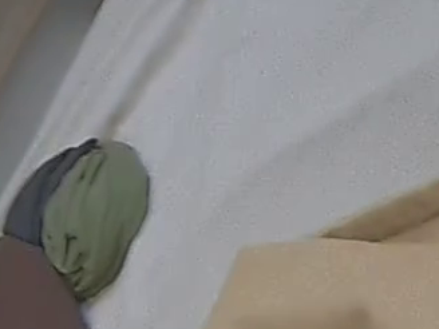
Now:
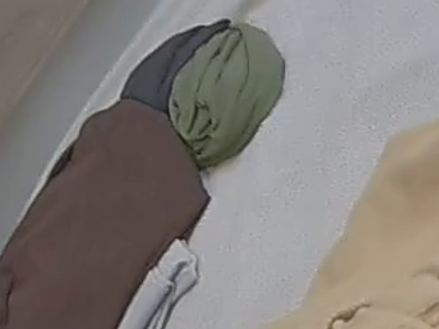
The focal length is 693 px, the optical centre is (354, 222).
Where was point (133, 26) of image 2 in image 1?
[18, 151]
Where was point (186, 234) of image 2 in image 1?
out of view
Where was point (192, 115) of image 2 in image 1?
[64, 247]
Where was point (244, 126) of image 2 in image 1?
[113, 252]
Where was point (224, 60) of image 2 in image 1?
[88, 185]
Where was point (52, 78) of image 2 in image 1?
out of view
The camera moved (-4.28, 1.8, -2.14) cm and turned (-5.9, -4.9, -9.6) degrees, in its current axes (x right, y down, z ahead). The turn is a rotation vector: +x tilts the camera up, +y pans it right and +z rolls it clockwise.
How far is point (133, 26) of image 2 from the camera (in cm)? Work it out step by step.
Same point in image 1: (18, 151)
Lens distortion: too large to triangulate
Estimated depth ~ 110.5 cm
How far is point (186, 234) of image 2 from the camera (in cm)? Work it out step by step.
Same point in image 1: out of view, so can't triangulate
Estimated depth ~ 49.8 cm
